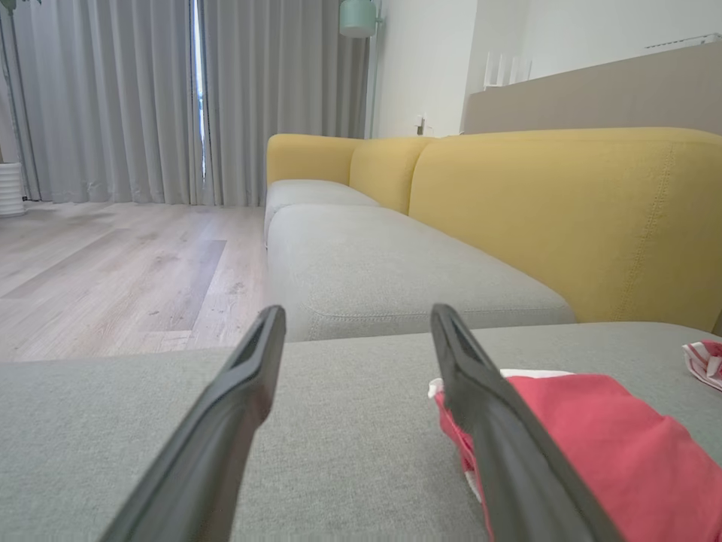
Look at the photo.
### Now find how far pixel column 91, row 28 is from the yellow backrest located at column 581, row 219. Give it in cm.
Roughly 373.2 centimeters

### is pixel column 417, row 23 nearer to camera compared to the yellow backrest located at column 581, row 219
No

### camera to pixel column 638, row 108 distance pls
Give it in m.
Roughly 0.979 meters

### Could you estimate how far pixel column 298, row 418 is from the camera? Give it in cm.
Roughly 28.0 centimeters

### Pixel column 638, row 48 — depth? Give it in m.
Roughly 1.235 meters

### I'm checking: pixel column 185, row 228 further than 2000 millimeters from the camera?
Yes

